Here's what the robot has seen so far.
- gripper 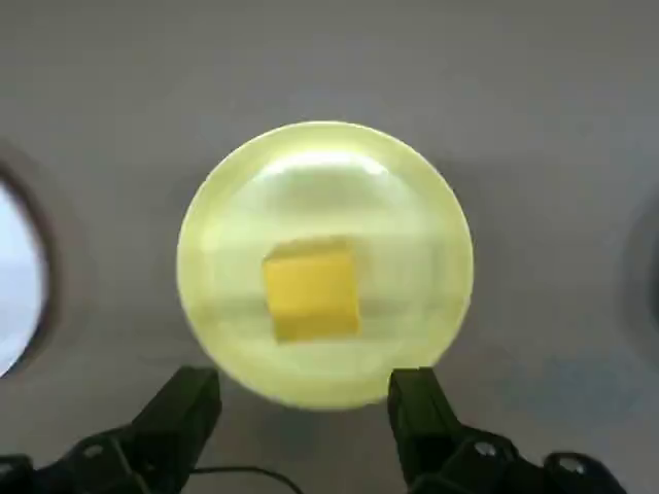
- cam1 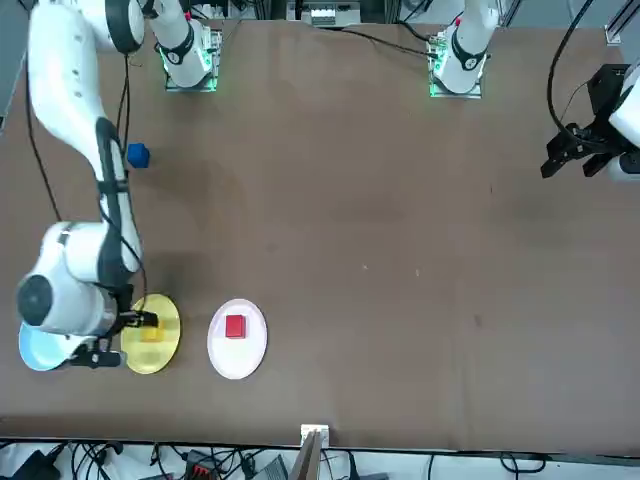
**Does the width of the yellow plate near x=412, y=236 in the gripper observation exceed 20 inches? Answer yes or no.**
No.

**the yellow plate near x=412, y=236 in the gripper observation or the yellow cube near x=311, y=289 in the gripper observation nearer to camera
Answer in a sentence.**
The yellow cube is nearer the lens.

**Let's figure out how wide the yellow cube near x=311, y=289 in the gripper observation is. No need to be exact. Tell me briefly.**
About 2 inches.

